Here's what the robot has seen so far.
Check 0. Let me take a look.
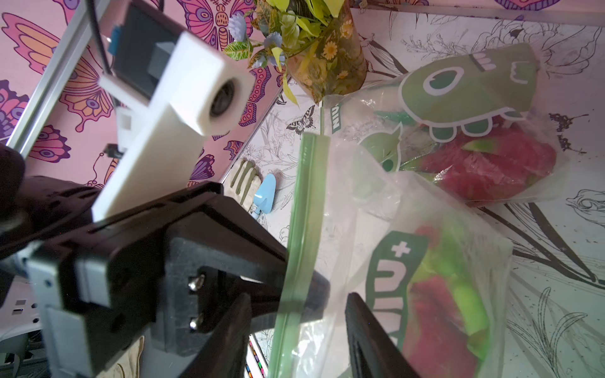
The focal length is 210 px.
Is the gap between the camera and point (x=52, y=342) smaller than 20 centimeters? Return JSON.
{"estimate": true}

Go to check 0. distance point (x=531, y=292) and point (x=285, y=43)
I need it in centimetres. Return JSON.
{"estimate_cm": 48.1}

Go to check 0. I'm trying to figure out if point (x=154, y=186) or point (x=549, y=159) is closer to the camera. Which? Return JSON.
{"estimate": "point (x=154, y=186)"}

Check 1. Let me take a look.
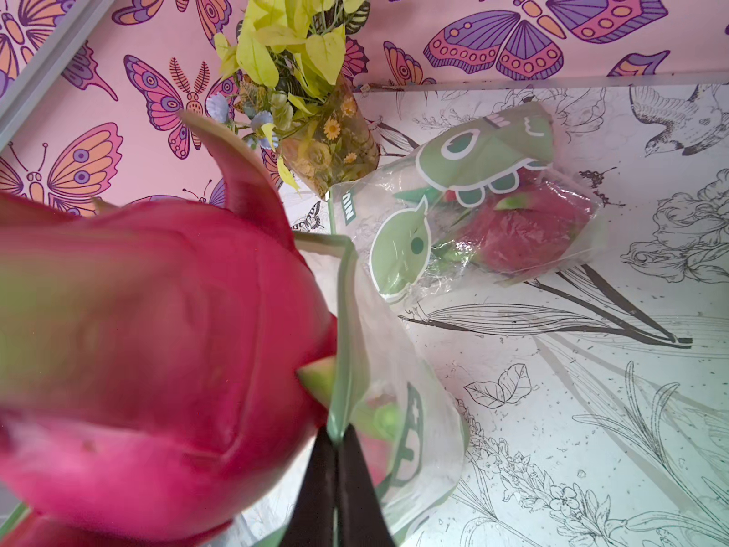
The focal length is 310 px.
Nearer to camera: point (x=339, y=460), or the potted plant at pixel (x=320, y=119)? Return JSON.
{"estimate": "point (x=339, y=460)"}

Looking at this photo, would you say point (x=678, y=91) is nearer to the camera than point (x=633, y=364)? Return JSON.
{"estimate": false}

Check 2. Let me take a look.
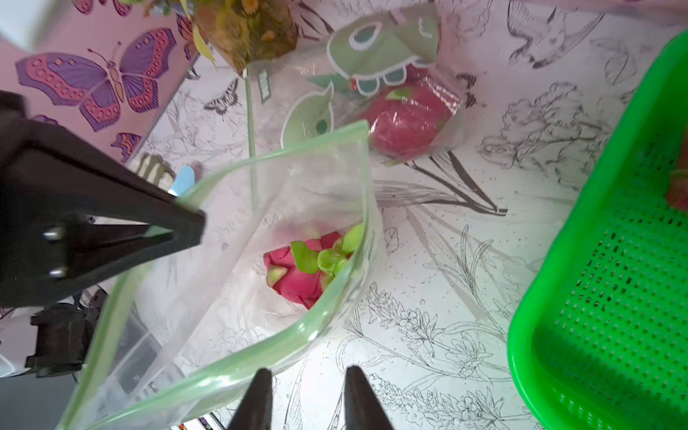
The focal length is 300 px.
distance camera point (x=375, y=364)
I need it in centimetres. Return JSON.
{"estimate_cm": 37.9}

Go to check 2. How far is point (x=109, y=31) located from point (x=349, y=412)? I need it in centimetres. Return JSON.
{"estimate_cm": 74.8}

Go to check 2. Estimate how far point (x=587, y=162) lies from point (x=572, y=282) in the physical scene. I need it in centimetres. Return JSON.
{"estimate_cm": 13.5}

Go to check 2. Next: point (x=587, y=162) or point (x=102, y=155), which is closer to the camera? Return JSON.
{"estimate": "point (x=102, y=155)"}

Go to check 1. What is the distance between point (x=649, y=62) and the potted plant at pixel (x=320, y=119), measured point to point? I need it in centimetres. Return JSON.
{"estimate_cm": 42.5}

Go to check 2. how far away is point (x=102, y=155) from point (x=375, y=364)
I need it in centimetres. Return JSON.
{"estimate_cm": 35.6}

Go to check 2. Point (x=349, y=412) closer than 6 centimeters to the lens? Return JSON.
{"estimate": false}

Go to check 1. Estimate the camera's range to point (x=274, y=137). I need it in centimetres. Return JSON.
{"estimate_cm": 42.2}

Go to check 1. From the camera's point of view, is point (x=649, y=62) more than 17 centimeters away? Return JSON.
{"estimate": true}

